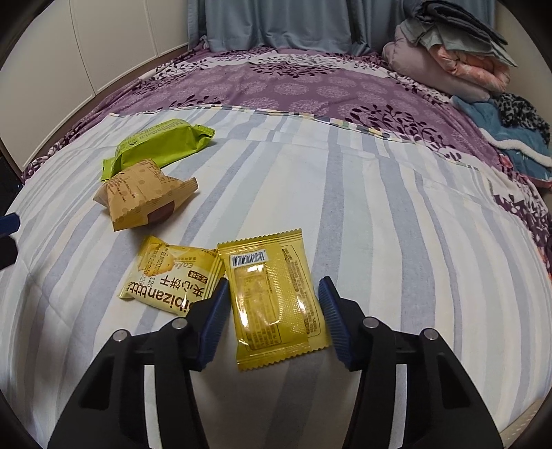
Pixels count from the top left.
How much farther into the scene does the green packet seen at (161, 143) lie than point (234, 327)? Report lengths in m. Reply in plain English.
Just about 0.096 m.

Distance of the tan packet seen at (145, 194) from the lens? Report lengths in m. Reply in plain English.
The camera is 0.132 m from the tan packet seen at (145, 194).

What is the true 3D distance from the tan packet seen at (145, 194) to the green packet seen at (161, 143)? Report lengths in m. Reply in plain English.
Around 0.108 m.

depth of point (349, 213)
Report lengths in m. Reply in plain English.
About 0.166 m.

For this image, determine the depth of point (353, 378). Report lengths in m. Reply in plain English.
About 0.090 m.

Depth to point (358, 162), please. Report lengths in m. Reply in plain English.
Estimated at 0.226 m.

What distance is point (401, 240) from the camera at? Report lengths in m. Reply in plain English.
Close to 0.148 m.

